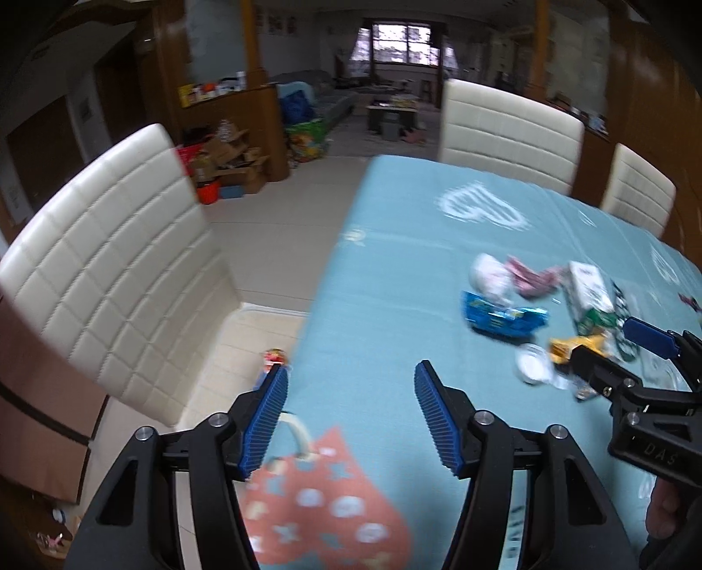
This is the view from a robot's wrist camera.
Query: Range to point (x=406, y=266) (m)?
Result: Roughly 0.317 m
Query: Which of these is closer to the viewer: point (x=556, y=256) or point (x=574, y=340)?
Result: Point (x=574, y=340)
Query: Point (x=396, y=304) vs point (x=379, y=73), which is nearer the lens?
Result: Point (x=396, y=304)
